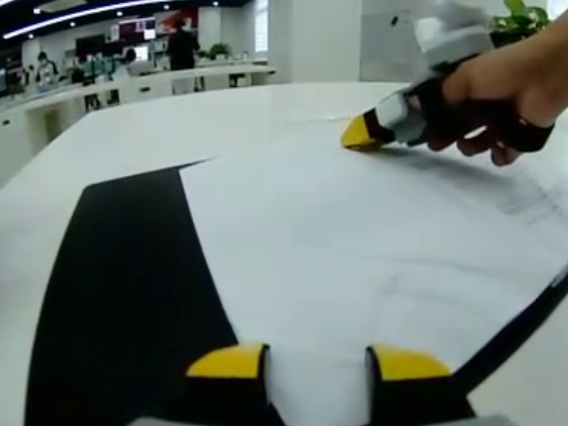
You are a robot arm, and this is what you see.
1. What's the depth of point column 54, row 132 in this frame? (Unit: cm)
239.0cm
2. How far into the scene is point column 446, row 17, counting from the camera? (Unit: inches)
8.4in
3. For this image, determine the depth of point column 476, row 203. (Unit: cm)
21.4cm
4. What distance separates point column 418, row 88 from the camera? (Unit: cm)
24.0cm
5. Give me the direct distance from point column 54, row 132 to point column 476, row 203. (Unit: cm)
326.2cm
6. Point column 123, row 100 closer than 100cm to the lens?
Nope
